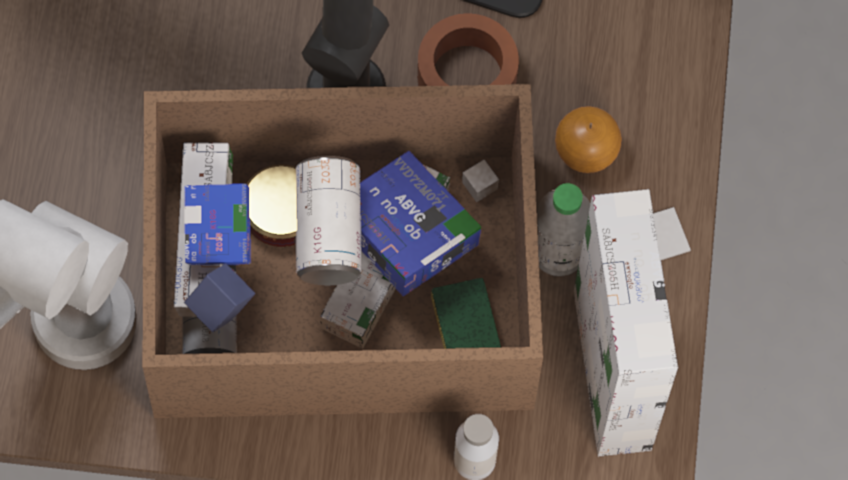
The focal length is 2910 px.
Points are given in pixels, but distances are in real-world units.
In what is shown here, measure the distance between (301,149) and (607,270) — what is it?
1.480 feet

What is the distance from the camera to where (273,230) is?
3104mm

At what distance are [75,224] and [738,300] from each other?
1.30 m

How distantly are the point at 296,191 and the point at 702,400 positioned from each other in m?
1.04

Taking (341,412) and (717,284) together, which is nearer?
(341,412)

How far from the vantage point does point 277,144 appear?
312.5 cm

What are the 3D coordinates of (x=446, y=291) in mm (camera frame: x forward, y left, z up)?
(3092, -24, -55)

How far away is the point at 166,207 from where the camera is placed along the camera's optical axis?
10.329ft

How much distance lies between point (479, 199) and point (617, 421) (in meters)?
0.34

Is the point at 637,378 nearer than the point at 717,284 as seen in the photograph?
Yes

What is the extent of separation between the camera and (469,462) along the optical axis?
9.820ft

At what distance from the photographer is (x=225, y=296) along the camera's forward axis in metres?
2.95

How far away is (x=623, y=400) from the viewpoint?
2885 millimetres

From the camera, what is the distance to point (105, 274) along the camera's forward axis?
9.527 feet

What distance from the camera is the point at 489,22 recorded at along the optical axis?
10.447 ft

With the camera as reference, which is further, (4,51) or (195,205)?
(4,51)

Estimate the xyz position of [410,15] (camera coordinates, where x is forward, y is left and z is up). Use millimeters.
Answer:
(3239, 15, 249)
